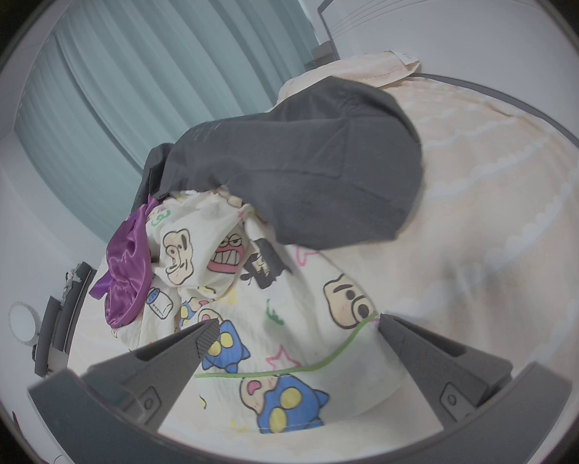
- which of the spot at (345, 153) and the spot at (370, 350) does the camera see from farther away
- The spot at (345, 153).
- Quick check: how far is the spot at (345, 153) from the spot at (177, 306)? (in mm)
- 195 millimetres.
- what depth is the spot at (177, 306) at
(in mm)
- 140 millimetres.
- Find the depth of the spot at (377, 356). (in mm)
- 70 millimetres.
